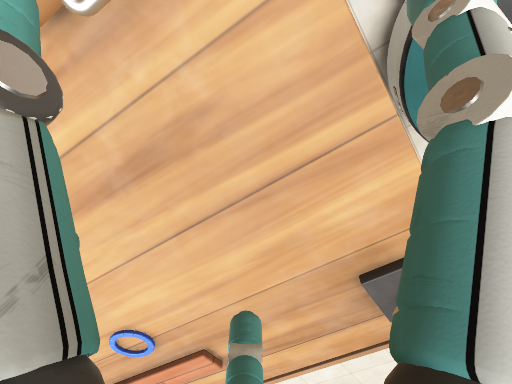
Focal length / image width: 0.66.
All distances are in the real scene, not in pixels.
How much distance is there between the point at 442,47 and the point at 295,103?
0.232 metres

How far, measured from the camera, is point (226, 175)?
1.127 feet

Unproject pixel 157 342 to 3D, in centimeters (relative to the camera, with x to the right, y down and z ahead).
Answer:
(-15.2, 23.2, 52.7)

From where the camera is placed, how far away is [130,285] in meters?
0.446

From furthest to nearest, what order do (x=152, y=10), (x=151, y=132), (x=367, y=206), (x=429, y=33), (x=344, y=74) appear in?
1. (x=367, y=206)
2. (x=151, y=132)
3. (x=344, y=74)
4. (x=152, y=10)
5. (x=429, y=33)

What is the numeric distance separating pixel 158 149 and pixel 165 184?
0.134 feet

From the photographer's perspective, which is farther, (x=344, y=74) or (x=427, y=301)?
(x=344, y=74)

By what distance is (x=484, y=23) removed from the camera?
68 mm

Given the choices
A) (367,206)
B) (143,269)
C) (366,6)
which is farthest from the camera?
(366,6)

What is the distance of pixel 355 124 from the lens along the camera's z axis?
0.310m

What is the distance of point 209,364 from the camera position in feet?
1.769

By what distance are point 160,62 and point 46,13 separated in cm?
8.1

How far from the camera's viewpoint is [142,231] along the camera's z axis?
1.276 ft

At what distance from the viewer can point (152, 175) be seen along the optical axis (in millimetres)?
343

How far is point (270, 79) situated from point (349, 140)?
0.094 metres

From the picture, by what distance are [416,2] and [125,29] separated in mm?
235

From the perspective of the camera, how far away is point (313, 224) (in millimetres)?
382

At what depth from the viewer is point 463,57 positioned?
0.065 m

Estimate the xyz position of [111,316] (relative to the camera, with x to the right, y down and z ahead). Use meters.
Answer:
(-0.205, 0.177, 0.487)

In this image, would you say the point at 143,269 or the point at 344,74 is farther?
the point at 143,269

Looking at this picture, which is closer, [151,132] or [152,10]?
[152,10]

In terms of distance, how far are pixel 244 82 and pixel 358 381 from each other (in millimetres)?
2514

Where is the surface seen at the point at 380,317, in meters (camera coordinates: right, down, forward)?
(0.177, 0.179, 0.488)
